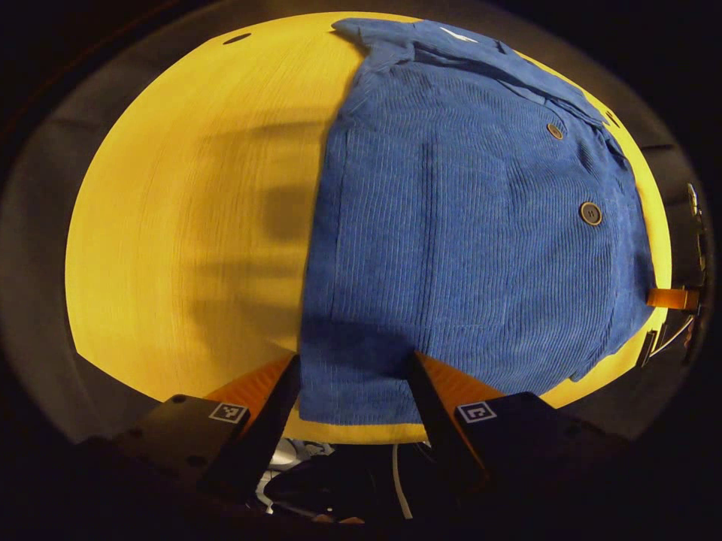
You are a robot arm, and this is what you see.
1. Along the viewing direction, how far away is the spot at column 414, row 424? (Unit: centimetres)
12.8 cm
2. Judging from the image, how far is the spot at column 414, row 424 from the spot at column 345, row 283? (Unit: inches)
4.7 in
